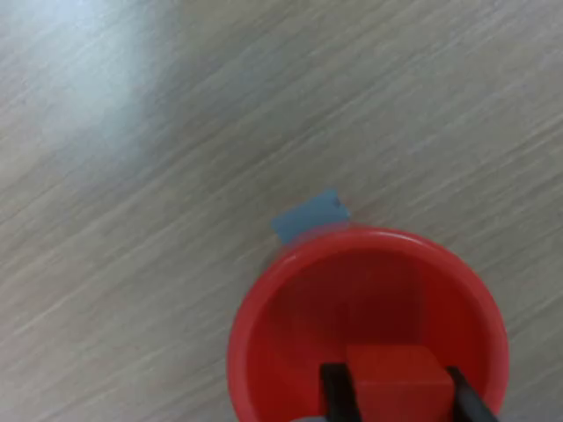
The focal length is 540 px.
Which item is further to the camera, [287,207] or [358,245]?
[287,207]

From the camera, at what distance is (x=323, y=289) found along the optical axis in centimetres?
25.1

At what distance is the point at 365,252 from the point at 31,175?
0.513ft

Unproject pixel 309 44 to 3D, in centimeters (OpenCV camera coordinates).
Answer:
(1.3, -7.5, 24.1)

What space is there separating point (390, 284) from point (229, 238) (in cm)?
7.8

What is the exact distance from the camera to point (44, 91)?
24.2cm

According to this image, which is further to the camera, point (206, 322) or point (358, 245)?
point (206, 322)

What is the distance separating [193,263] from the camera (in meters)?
0.253

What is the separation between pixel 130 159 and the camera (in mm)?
246

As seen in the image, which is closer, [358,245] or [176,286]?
[358,245]

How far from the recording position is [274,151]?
9.70 inches

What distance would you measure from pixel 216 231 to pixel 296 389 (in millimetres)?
79

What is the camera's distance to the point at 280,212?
250mm

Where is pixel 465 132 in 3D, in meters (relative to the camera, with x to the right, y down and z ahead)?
(0.084, -0.037, 0.247)

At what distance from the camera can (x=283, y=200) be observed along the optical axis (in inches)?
9.82

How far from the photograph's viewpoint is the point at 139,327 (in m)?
0.256

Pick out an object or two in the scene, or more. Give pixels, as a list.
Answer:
- red cube [394,379]

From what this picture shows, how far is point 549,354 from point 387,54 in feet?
0.533
